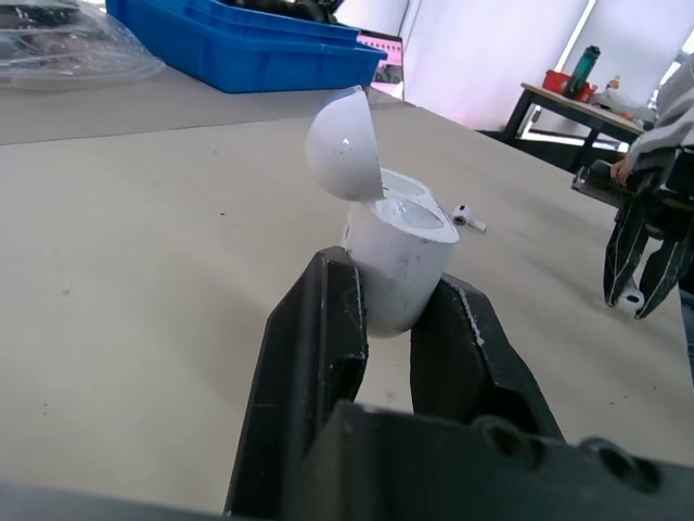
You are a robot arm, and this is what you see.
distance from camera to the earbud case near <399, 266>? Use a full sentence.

Seen from the camera, the earbud case near <399, 266> lies at a depth of 7.8 centimeters.

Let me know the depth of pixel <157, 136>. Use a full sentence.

The z-distance from the camera to pixel <157, 136> is 33.0 centimeters.

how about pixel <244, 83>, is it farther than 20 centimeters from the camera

Yes

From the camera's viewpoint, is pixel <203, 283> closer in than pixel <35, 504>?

No

